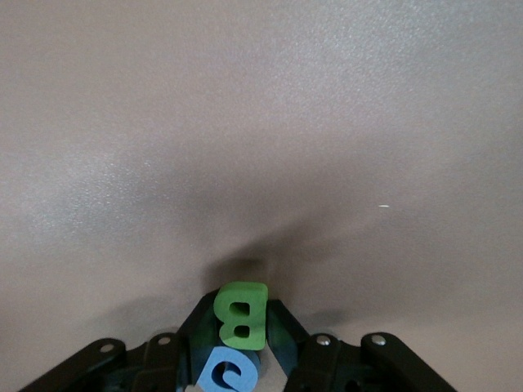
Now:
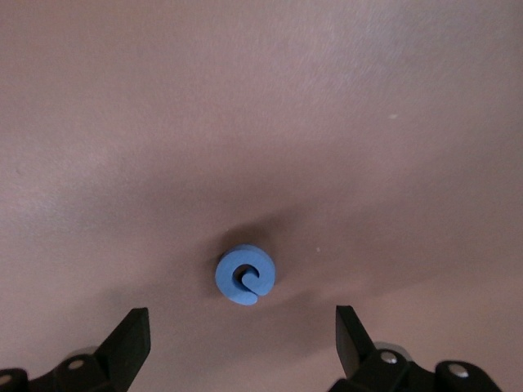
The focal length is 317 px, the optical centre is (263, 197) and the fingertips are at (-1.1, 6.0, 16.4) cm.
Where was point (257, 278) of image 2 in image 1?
[239, 375]
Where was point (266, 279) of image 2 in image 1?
[249, 377]
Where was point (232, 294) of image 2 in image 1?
[213, 391]
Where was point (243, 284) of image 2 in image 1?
[225, 381]
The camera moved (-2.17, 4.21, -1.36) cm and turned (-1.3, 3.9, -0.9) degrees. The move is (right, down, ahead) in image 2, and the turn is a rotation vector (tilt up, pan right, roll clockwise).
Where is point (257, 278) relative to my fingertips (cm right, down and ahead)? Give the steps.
Same point in image 1: (239, 375)
Lens distortion: small
Without the rotation = (239, 375) rotated by (1.3, -3.9, 0.9) degrees = (215, 366)
Disparity in y = 366 - 278 = 88 px
Pixels from centre = 366 - 197 = 169 px
Depth = (focal length · move down - pixels from centre · move ahead) / disparity = (317 · 4.21 - 169 · (-1.36)) / 88 = (1334.57 - (-229.84)) / 88 = 1564.41 / 88 = 17.8 cm
Right of the camera = (x - centre x) · depth / focal length = (257 - 263) · 17.8 / 317 = -0.3 cm
Down from the camera = (y - centre y) · depth / focal length = (278 - 197) · 17.8 / 317 = 4.5 cm
Offset = (right, down, depth) - fingertips = (-0.3, 4.5, 17.8) - (-1.1, 6.0, 16.4) = (0.8, -1.5, 1.4) cm
Between the fingers? maybe
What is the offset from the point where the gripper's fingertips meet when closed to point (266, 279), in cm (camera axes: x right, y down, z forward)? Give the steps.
Same point in image 1: (249, 377)
Lens distortion: small
Without the rotation = (249, 377) rotated by (1.3, -3.9, 0.9) degrees = (225, 368)
Disparity in y = 368 - 279 = 89 px
Pixels from centre = 368 - 197 = 171 px
Depth = (focal length · move down - pixels from centre · move ahead) / disparity = (317 · 4.21 - 171 · (-1.36)) / 89 = (1334.57 - (-232.56)) / 89 = 1567.13 / 89 = 17.6 cm
Right of the camera = (x - centre x) · depth / focal length = (266 - 263) · 17.6 / 317 = 0.2 cm
Down from the camera = (y - centre y) · depth / focal length = (279 - 197) · 17.6 / 317 = 4.6 cm
Offset = (right, down, depth) - fingertips = (0.2, 4.6, 17.6) - (-1.1, 6.0, 16.4) = (1.3, -1.4, 1.2) cm
Between the fingers? maybe
